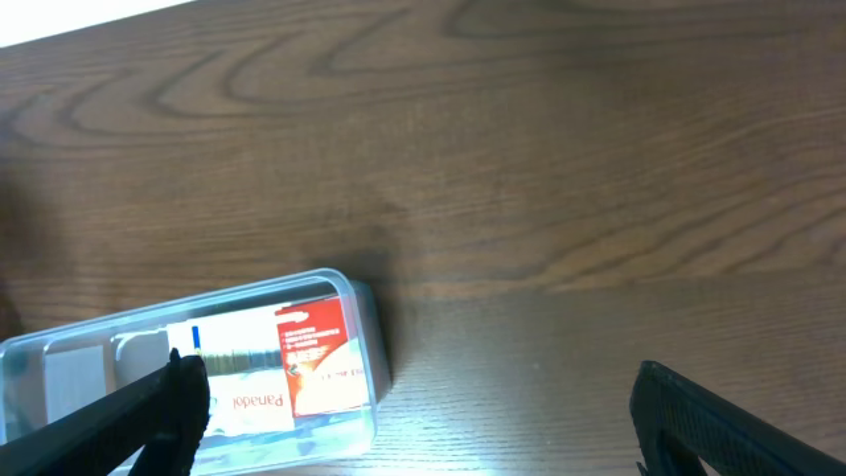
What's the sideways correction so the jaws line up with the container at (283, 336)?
Left: 11.1 cm
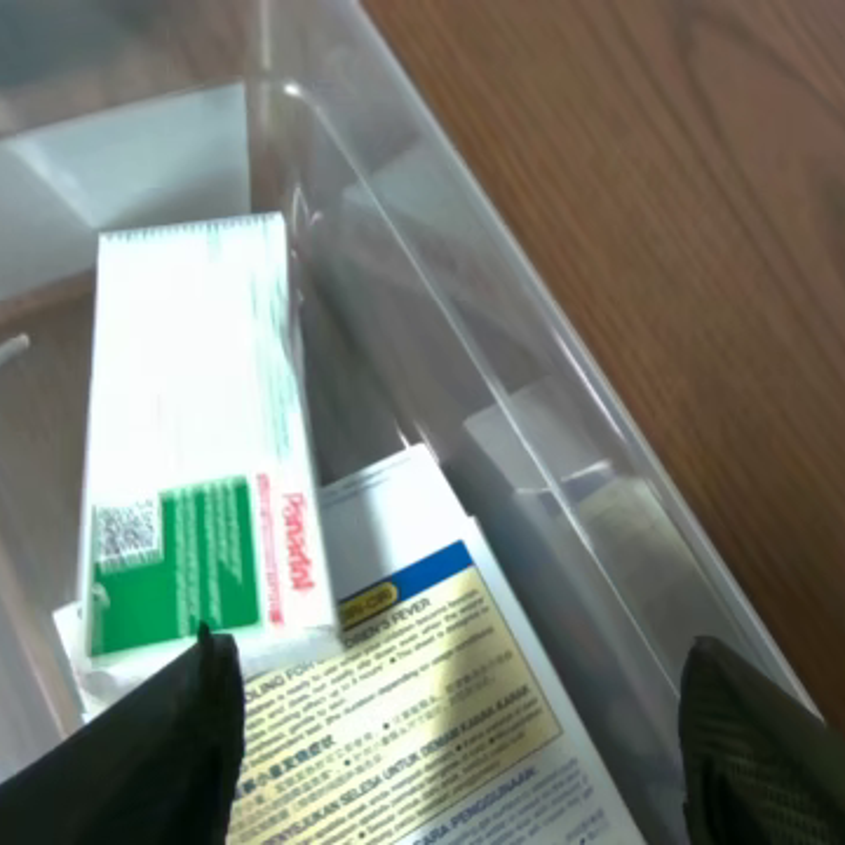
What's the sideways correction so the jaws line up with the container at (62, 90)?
Left: 13.3 cm
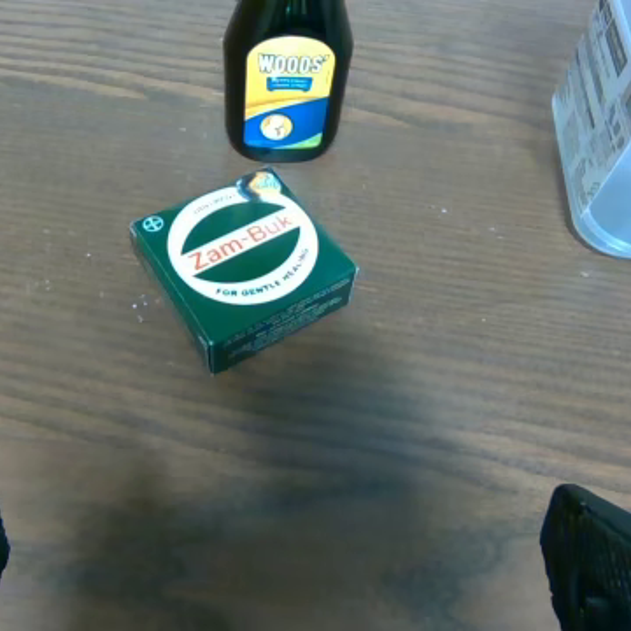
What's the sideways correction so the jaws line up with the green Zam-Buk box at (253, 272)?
Left: 0.2 cm
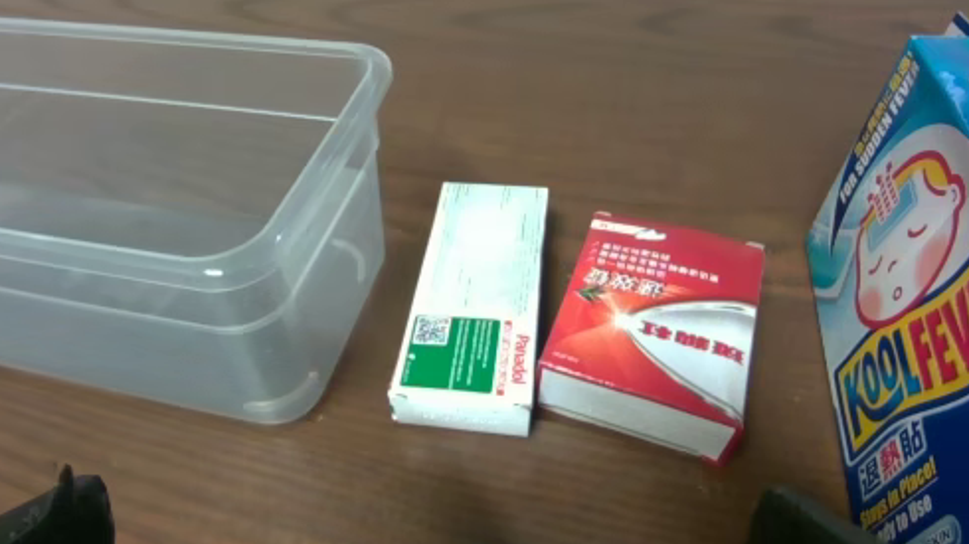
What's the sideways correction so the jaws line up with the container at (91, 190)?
Left: 19.3 cm
